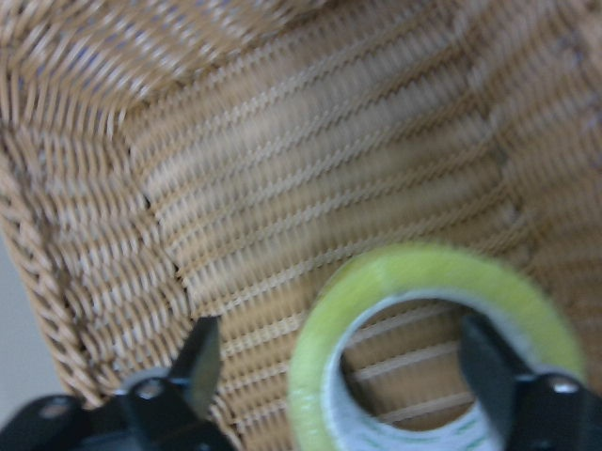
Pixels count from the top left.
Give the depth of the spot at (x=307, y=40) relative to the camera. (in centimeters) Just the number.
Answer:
22.6
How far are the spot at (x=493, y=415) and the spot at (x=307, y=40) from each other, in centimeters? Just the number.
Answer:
18.8
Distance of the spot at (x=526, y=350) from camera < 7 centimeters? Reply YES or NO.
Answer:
NO.
